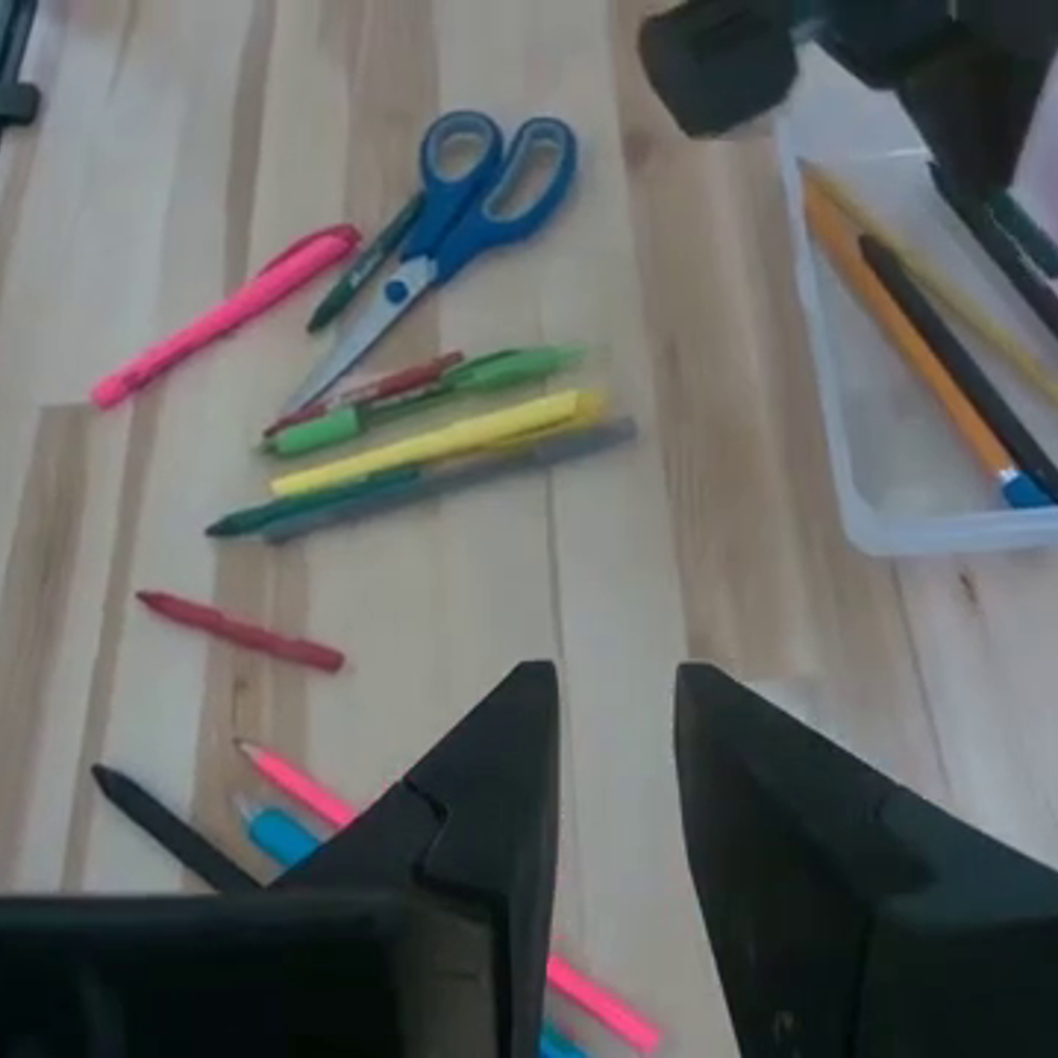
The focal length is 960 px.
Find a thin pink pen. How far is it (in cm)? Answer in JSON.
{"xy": [330, 245], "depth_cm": 42.7}
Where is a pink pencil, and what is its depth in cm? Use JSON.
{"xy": [598, 1000], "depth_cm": 28.8}
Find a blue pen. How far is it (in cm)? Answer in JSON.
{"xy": [271, 839], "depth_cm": 31.8}
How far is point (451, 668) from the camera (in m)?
0.345
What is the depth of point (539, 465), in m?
0.377
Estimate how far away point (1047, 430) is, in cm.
35.9
